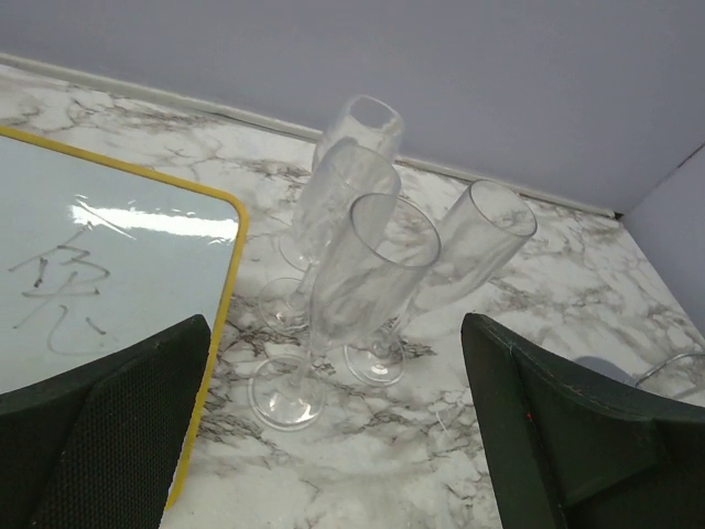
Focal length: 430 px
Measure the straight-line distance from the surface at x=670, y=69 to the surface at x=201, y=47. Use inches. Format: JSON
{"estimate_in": 27.1}
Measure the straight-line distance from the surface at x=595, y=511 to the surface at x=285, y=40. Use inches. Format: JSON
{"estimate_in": 23.1}
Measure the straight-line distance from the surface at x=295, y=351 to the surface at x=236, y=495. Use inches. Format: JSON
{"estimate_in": 5.1}
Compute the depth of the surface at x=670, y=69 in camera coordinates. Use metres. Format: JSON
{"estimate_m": 0.657}
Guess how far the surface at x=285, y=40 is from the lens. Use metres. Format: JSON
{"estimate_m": 0.539}
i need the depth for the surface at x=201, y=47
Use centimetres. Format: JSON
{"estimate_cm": 53.0}
